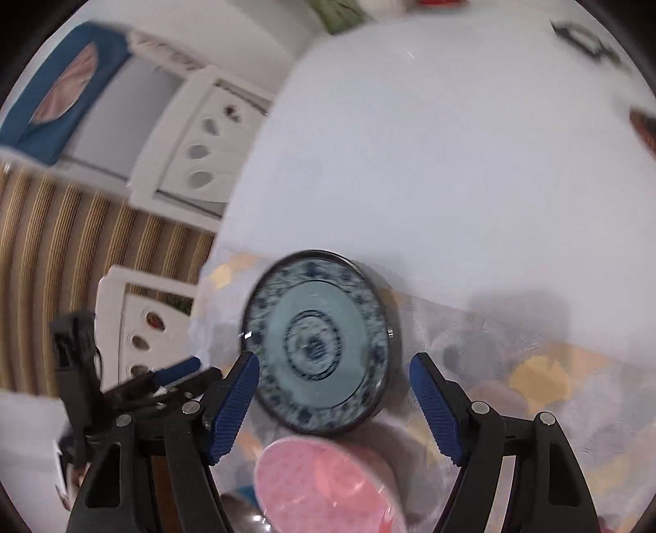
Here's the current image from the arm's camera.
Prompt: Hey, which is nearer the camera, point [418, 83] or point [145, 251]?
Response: point [418, 83]

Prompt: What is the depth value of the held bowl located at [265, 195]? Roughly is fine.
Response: not found

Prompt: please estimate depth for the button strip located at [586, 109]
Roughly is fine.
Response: not visible

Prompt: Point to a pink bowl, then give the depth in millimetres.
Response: [323, 488], 196 millimeters

